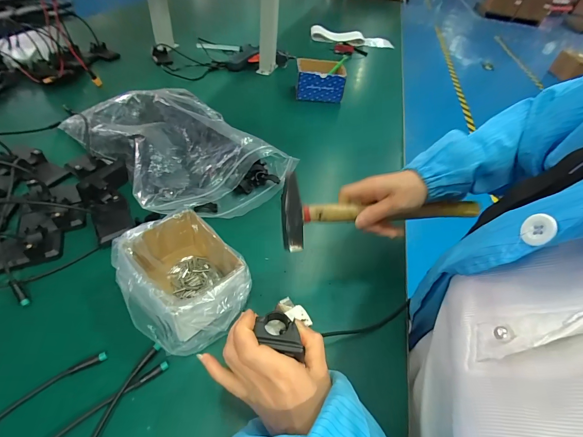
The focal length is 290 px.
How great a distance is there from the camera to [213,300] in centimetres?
29.9

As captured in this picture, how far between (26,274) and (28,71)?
664 millimetres

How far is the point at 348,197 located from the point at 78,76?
78.5cm

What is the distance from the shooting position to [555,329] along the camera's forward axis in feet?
0.532

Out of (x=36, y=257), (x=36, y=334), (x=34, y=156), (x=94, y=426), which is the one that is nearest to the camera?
(x=94, y=426)

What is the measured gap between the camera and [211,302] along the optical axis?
0.299 meters

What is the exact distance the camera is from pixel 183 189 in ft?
1.432

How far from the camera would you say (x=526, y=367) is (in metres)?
0.169

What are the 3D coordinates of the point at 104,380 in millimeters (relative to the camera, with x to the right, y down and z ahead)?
(-189, 163, 294)

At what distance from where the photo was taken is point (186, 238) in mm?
406

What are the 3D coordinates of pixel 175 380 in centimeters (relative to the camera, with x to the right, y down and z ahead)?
(-12.1, 16.8, 30.3)

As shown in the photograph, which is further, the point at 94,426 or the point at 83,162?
the point at 83,162

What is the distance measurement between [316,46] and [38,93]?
3.152 ft

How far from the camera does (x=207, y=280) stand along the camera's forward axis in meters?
0.377

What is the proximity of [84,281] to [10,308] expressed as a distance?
7.5 cm

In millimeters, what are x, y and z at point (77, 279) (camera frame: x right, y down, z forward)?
(-272, 77, 369)

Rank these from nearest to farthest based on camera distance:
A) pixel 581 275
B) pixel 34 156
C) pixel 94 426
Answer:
1. pixel 581 275
2. pixel 94 426
3. pixel 34 156

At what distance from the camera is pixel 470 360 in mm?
203

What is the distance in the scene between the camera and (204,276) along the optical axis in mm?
381

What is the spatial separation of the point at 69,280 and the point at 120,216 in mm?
105

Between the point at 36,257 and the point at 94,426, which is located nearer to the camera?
the point at 94,426

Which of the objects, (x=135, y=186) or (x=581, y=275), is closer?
(x=581, y=275)

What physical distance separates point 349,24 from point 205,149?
2.531 m
